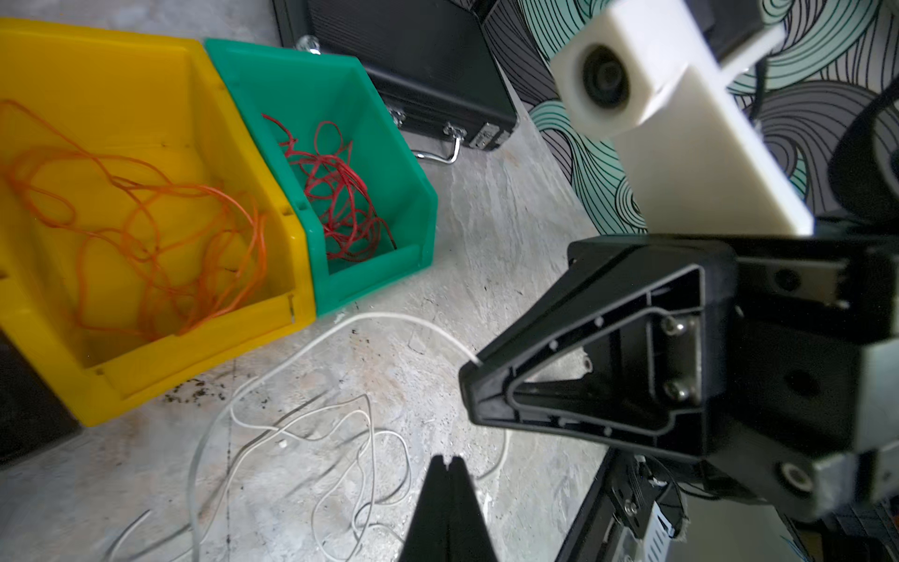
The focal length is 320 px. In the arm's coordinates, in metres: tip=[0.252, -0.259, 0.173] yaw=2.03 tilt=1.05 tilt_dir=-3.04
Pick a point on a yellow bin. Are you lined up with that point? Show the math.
Yellow bin: at (132, 94)
Where the gripper would land if lowered vertically: (314, 470)
Offset right in the picture ≈ -0.154 m
Offset up in the picture ≈ 0.196 m
Picture right, in the arm's axes = (cos(yaw), sin(yaw)) = (cos(2.03), sin(2.03)) = (-0.443, 0.896)
Picture up, in the arm's axes = (-sin(yaw), cos(yaw)) = (-0.896, -0.443)
Move = offset right × picture right + offset up × picture up = -0.154 × (-0.443, 0.896) + 0.196 × (-0.896, -0.443) = (-0.107, -0.225) m
New position = tip + move = (0.252, -0.259) + (-0.107, -0.225) = (0.145, -0.484) m
Length of the move = √((-0.107)² + (-0.225)²) = 0.249 m
Lined up (within 0.02 m)? 0.249 ≥ 0.02, so no
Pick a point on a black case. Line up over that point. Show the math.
Black case: at (416, 43)
Where the gripper would land if lowered vertically: (314, 470)
Offset right in the picture ≈ 0.029 m
Offset up in the picture ≈ 0.412 m
Picture right, in the arm's axes = (cos(yaw), sin(yaw)) = (cos(2.03), sin(2.03)) = (-0.443, 0.896)
Picture up, in the arm's axes = (-sin(yaw), cos(yaw)) = (-0.896, -0.443)
Move = offset right × picture right + offset up × picture up = 0.029 × (-0.443, 0.896) + 0.412 × (-0.896, -0.443) = (-0.382, -0.157) m
New position = tip + move = (0.252, -0.259) + (-0.382, -0.157) = (-0.130, -0.416) m
Length of the move = √((-0.382)² + (-0.157)²) = 0.413 m
Lined up to begin with (within 0.02 m)? 0.413 ≥ 0.02, so no
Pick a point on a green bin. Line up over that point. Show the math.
Green bin: at (307, 88)
Where the gripper would land if lowered vertically: (314, 470)
Offset right in the picture ≈ -0.065 m
Offset up in the picture ≈ 0.266 m
Picture right, in the arm's axes = (cos(yaw), sin(yaw)) = (cos(2.03), sin(2.03)) = (-0.443, 0.896)
Picture up, in the arm's axes = (-sin(yaw), cos(yaw)) = (-0.896, -0.443)
Move = offset right × picture right + offset up × picture up = -0.065 × (-0.443, 0.896) + 0.266 × (-0.896, -0.443) = (-0.210, -0.176) m
New position = tip + move = (0.252, -0.259) + (-0.210, -0.176) = (0.042, -0.435) m
Length of the move = √((-0.210)² + (-0.176)²) = 0.274 m
Lined up to begin with (within 0.02 m)? 0.274 ≥ 0.02, so no
